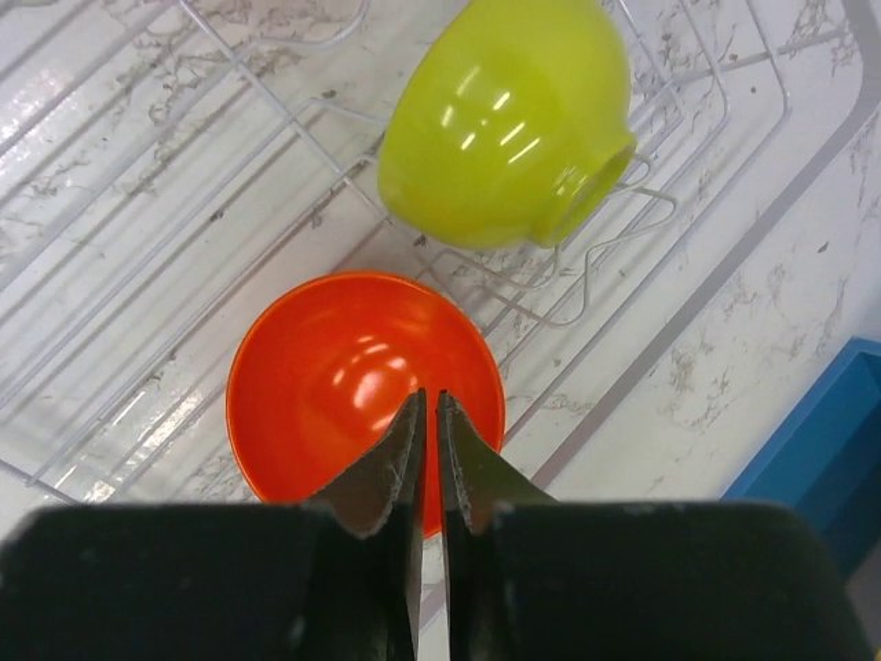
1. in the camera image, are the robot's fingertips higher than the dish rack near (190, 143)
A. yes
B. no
B
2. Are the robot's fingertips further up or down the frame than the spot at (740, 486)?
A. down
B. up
B
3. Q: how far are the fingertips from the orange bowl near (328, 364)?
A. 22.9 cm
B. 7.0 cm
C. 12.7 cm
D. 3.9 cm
C
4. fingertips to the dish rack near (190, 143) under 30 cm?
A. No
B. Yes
B
